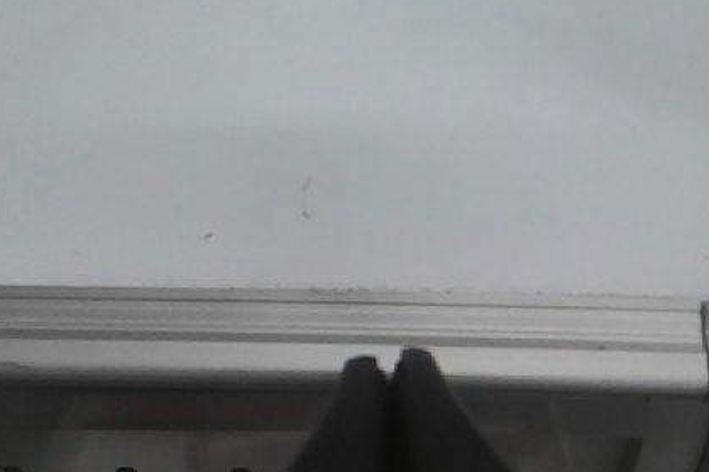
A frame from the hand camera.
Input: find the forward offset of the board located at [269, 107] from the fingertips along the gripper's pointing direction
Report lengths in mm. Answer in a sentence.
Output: The gripper's remaining advance to be level with the board located at [269, 107] is 87 mm.
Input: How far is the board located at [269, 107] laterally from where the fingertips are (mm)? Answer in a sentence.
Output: The side offset from the fingertips to the board located at [269, 107] works out to 28 mm to the left.
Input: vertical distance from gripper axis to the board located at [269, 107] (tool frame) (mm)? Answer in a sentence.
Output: In the gripper frame, the vertical correction needed to align with the board located at [269, 107] is 22 mm up.
